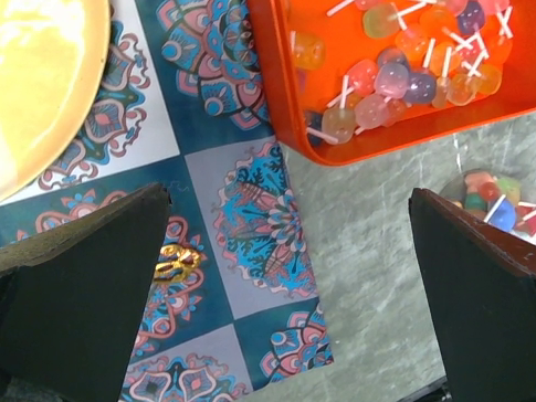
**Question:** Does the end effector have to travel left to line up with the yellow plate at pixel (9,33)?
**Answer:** Yes.

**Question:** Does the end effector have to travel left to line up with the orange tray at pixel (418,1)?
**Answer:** No.

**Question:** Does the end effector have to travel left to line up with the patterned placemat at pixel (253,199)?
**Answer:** Yes.

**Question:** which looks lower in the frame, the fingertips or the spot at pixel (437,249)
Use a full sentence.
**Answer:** The spot at pixel (437,249) is lower in the frame.

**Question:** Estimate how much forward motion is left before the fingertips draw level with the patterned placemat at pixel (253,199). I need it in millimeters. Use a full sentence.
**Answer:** Projected onto the approach axis, the distance from the fingertips to the patterned placemat at pixel (253,199) comes to 61 mm.

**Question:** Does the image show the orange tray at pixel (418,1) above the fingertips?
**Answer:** Yes.

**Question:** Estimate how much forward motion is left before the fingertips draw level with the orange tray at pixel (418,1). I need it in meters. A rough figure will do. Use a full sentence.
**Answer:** Along the gripper's pointing direction, the orange tray at pixel (418,1) lies ahead of the fingertips by 0.17 m.

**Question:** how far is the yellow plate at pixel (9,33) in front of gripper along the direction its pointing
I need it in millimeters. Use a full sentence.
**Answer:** The yellow plate at pixel (9,33) lies ahead of the gripper tips, along the gripper axis, by 86 mm.

